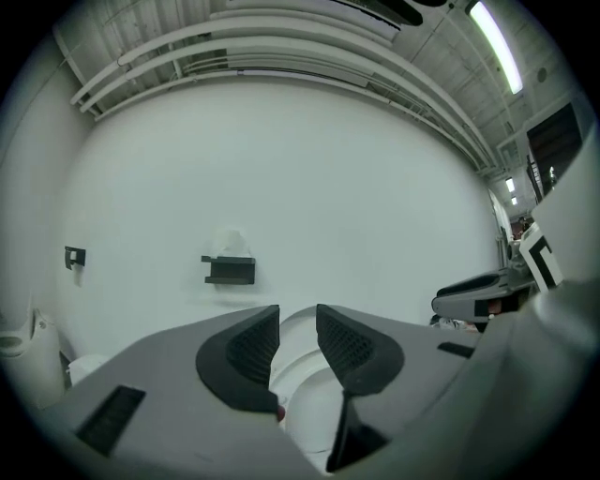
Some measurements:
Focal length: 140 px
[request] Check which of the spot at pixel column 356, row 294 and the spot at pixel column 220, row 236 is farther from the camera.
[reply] the spot at pixel column 356, row 294
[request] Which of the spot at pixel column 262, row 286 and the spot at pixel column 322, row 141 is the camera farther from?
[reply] the spot at pixel column 322, row 141
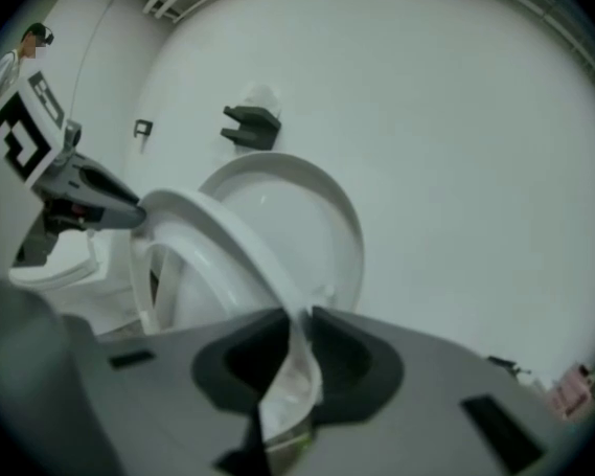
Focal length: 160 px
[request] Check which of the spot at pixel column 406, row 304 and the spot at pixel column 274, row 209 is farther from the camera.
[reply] the spot at pixel column 406, row 304
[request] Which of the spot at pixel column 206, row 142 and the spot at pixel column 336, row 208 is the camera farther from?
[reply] the spot at pixel column 206, row 142
